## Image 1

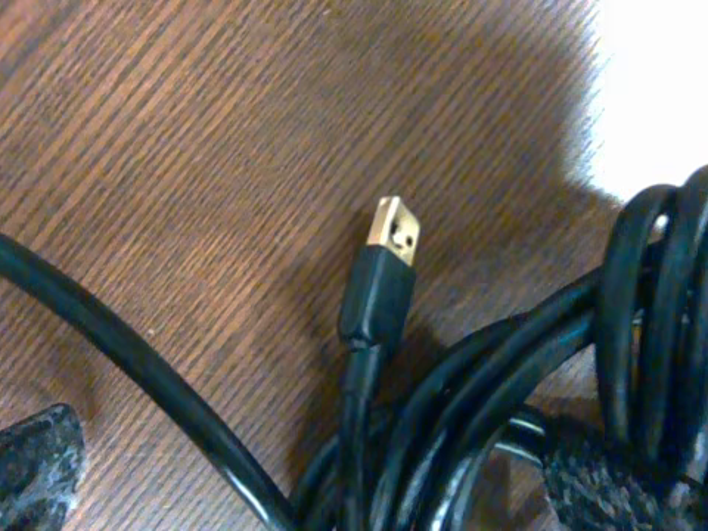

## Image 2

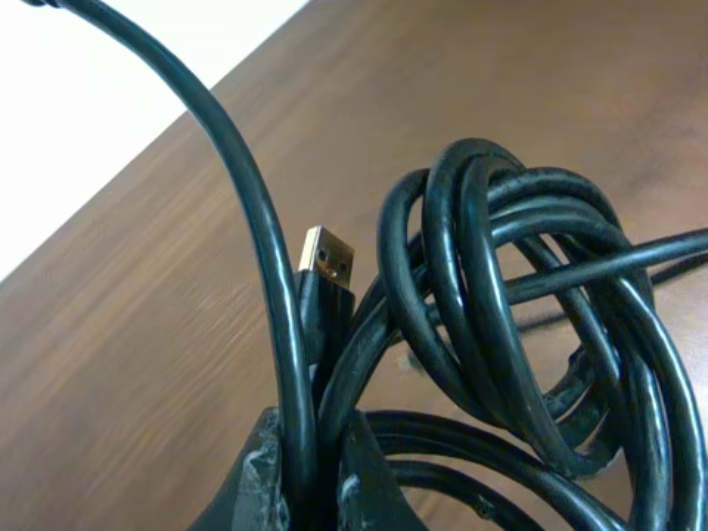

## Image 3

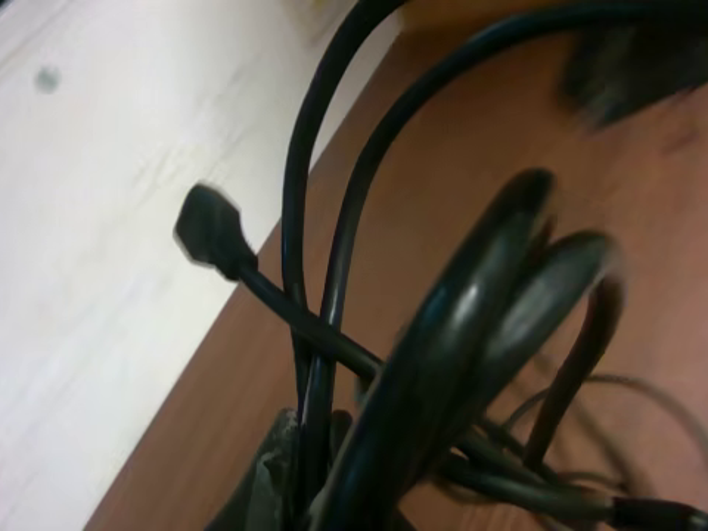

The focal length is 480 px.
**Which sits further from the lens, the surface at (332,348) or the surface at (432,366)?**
the surface at (332,348)

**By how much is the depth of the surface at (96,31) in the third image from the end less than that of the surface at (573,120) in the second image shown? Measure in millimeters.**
320 millimeters

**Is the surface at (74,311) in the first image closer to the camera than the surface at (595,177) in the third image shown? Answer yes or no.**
yes

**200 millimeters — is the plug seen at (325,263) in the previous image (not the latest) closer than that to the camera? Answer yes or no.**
yes

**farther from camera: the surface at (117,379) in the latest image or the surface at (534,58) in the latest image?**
the surface at (534,58) in the latest image

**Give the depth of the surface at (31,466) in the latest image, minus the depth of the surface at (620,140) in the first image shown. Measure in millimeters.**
346 millimeters

